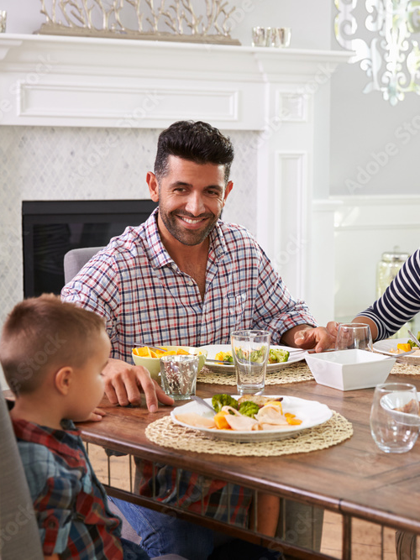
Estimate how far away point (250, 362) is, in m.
1.688
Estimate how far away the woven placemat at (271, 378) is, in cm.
190.7
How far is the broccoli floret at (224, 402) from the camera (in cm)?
153.9
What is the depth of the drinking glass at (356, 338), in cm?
187.1
